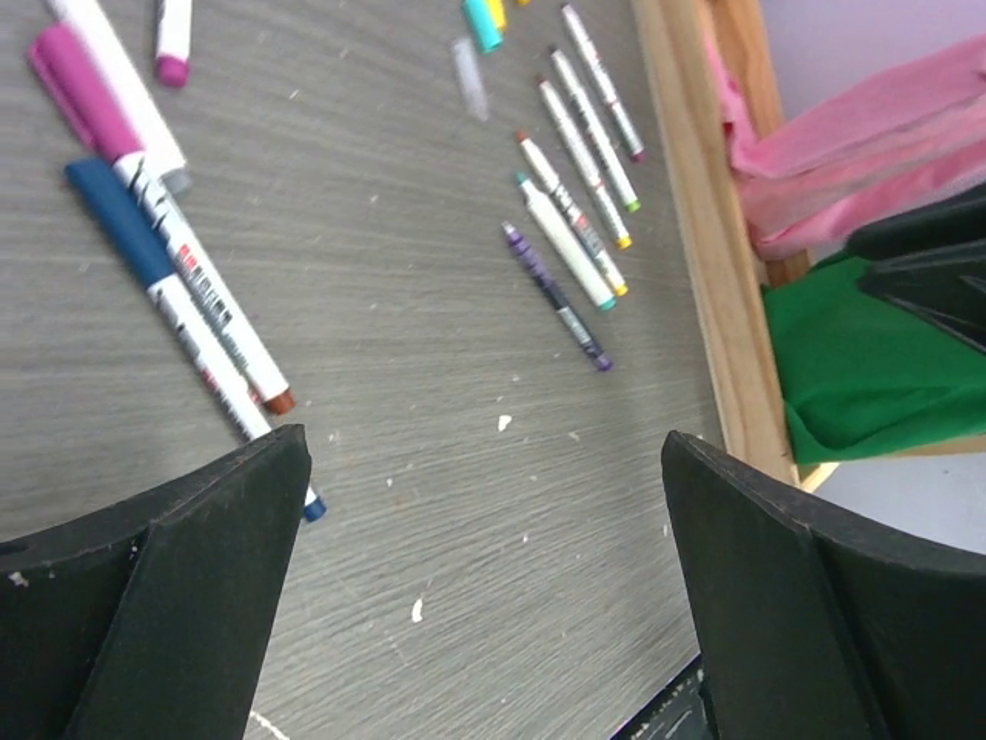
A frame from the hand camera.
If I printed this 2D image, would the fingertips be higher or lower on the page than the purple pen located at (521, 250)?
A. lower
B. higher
A
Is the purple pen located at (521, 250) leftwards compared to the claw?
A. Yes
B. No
B
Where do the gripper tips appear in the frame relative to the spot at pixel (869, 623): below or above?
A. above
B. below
A
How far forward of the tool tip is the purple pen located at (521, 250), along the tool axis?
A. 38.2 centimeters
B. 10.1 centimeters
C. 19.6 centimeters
C
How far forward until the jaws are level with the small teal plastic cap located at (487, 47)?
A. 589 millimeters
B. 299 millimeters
B
